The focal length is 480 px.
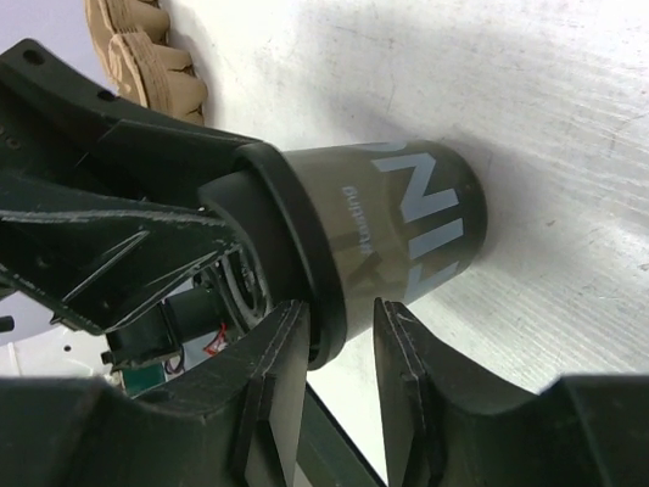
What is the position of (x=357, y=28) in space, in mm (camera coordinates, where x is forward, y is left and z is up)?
(248, -17, 114)

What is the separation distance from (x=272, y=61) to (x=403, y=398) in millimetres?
301

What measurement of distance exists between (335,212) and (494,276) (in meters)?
0.096

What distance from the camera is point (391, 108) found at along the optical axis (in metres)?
0.243

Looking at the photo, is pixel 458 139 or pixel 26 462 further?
pixel 458 139

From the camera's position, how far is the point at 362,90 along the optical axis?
0.851ft

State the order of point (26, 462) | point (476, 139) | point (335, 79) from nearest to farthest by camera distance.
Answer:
point (26, 462), point (476, 139), point (335, 79)

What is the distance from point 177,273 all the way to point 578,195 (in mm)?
154

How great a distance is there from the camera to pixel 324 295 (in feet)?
0.500

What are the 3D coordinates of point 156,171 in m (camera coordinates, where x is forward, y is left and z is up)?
(0.220, 0.076, 0.033)

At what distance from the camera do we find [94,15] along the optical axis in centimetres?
52.6

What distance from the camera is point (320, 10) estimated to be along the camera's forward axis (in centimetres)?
27.1

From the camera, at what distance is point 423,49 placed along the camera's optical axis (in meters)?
0.213

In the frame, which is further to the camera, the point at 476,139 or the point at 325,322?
the point at 476,139

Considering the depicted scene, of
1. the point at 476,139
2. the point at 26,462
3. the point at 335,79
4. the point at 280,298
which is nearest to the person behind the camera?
the point at 26,462

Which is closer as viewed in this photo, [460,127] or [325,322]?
[325,322]

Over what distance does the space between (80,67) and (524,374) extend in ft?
2.303

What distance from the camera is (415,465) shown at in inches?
2.95

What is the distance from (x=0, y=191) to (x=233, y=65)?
0.266 meters

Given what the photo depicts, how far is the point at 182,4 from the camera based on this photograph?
0.460 m

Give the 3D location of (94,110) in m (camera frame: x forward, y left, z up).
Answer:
(0.204, 0.097, 0.057)

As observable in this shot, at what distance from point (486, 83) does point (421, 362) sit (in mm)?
139

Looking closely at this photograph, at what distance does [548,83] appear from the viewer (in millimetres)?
166
